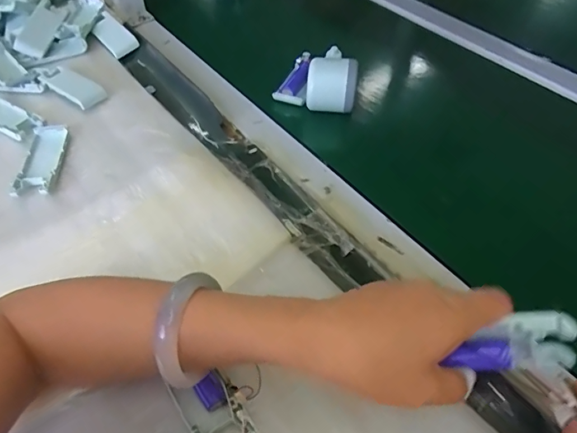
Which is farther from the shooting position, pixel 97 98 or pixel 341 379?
pixel 97 98

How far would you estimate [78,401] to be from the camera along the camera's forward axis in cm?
30.3

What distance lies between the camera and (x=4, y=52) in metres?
0.568

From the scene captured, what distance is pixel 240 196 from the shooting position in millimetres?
428

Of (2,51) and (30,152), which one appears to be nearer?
(30,152)

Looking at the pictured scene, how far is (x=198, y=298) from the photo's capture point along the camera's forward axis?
0.263m

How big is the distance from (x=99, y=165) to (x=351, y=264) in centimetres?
28.4

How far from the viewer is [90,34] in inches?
24.11

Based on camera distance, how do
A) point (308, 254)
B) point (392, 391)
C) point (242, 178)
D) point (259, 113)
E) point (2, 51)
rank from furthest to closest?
point (2, 51) → point (259, 113) → point (242, 178) → point (308, 254) → point (392, 391)

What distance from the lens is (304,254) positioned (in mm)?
387

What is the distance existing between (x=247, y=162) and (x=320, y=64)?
13.8 cm

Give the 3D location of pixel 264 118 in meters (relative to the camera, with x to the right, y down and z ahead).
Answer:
(-0.029, -0.114, 0.516)

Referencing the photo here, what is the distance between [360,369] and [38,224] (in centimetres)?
33.3

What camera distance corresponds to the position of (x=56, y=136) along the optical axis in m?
0.482

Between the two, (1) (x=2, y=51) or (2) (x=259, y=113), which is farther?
(1) (x=2, y=51)

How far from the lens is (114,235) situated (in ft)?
1.303

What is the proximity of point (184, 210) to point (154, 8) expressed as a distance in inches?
16.91

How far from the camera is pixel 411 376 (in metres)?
0.244

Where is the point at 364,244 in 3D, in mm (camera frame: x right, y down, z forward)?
(68, 25, 403)

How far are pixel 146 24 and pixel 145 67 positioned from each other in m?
0.116

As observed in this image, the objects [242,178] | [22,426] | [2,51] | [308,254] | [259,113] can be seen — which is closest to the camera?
[22,426]

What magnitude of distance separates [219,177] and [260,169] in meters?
0.048

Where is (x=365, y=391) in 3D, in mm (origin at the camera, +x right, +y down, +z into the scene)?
(42, 97, 245)
